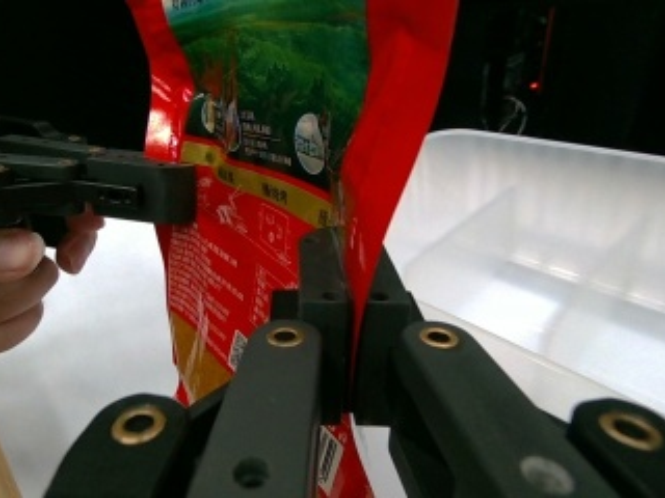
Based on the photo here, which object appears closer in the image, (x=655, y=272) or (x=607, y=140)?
(x=655, y=272)

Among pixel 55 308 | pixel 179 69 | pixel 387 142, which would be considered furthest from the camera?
pixel 55 308

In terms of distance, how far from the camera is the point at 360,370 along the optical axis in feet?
0.27

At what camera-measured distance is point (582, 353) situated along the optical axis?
26.6cm

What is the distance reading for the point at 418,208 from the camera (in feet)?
1.14

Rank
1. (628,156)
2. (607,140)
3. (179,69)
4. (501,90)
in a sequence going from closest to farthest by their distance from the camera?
(179,69), (628,156), (607,140), (501,90)

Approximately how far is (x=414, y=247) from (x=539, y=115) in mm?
1773

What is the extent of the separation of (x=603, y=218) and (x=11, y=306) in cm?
32.9

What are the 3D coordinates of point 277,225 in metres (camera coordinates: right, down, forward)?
(-0.017, -0.007, 0.141)

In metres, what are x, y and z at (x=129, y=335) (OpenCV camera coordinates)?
(-0.150, 0.064, 0.322)

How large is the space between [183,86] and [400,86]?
0.387 feet

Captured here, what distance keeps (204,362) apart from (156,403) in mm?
129

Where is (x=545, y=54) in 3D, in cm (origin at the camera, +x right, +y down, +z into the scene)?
(82.8, -76.1, 182.9)

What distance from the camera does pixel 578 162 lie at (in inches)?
11.53

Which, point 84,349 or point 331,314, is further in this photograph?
point 84,349

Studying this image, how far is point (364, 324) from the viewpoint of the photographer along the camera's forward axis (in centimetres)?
8.1

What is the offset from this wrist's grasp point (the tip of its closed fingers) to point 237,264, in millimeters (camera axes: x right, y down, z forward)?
(-33, -1, 43)

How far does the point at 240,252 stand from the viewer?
0.15m

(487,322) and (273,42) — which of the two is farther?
(487,322)

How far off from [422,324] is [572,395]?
15.9 centimetres

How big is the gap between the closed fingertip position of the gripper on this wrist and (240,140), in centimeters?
6.1

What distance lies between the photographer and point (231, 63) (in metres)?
0.14

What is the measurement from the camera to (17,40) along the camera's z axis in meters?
0.84

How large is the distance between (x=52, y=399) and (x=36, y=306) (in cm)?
11.6

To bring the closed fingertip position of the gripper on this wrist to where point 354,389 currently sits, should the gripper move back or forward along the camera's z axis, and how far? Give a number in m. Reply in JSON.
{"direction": "back", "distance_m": 0.028}

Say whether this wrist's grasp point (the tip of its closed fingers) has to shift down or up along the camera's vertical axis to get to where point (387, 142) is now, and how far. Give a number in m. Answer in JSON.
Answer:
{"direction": "up", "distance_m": 0.024}

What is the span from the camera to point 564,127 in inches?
70.26
